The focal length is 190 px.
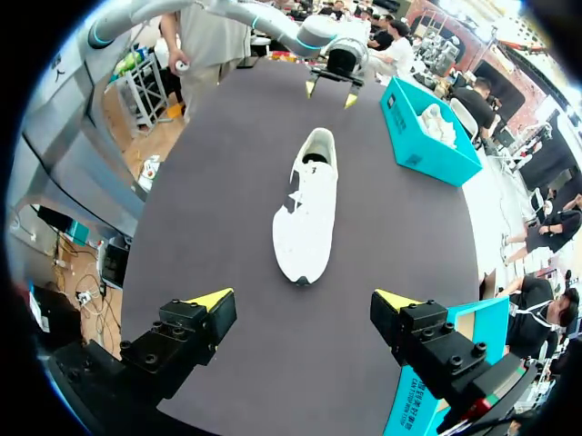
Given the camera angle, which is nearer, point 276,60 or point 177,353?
point 177,353

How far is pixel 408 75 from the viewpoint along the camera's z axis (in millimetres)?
2814

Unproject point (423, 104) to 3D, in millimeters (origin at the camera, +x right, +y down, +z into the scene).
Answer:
(505, -505, 580)

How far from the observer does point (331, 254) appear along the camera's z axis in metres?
0.373

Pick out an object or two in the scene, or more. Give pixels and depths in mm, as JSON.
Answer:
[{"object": "shoe", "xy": [308, 209], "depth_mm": 316}]

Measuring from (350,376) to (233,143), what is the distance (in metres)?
0.605

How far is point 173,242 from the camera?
1.080 ft

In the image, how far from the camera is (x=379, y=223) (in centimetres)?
41.6

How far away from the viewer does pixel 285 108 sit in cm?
51.8

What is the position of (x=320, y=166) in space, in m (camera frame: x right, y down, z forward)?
(0.028, -0.098, 0.321)

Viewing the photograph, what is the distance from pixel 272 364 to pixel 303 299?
0.144 meters

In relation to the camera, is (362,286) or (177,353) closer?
(177,353)

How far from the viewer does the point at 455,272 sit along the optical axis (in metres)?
0.403

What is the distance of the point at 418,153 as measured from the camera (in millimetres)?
436

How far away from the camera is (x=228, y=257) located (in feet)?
1.116

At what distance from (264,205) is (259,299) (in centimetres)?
18.7

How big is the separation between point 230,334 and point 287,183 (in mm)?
333

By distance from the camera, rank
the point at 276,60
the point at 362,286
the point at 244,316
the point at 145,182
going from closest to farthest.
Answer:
1. the point at 244,316
2. the point at 362,286
3. the point at 276,60
4. the point at 145,182
